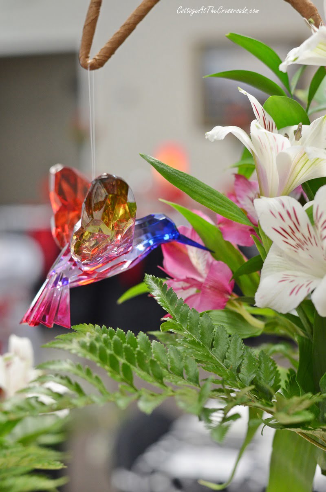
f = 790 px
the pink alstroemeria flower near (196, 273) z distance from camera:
427 mm.
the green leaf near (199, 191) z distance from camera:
385 mm.
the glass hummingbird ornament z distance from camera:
375 mm.
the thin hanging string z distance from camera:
434 mm.
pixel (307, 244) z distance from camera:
346 mm.
